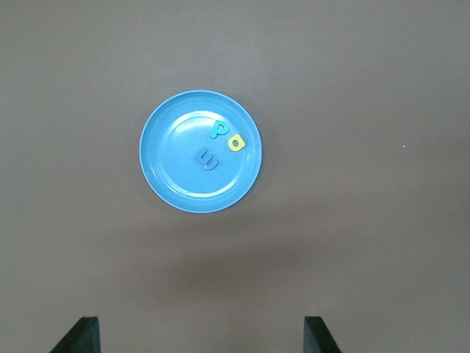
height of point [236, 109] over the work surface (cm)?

It's 2.1 centimeters up.

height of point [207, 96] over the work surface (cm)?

It's 2.0 centimeters up.

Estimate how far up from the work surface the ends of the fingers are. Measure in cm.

The drop is 43.6 centimeters.

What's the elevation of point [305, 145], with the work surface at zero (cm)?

Its height is 0.0 centimeters.

